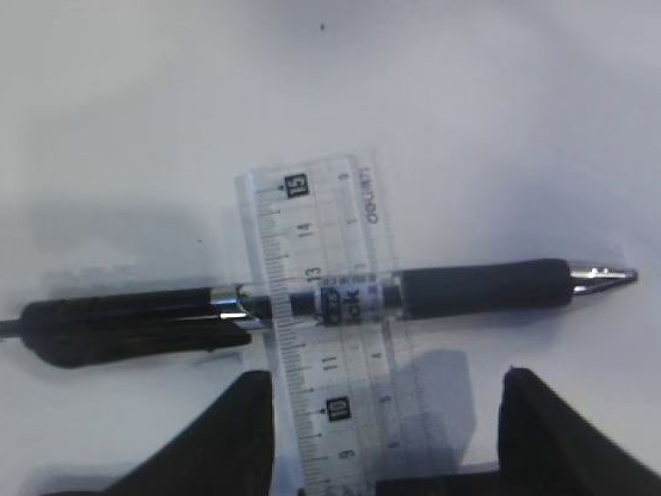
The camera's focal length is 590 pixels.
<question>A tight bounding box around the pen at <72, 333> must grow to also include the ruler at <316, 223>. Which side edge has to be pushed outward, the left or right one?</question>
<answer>right</answer>
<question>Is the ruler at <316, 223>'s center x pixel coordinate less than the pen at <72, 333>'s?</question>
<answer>no</answer>
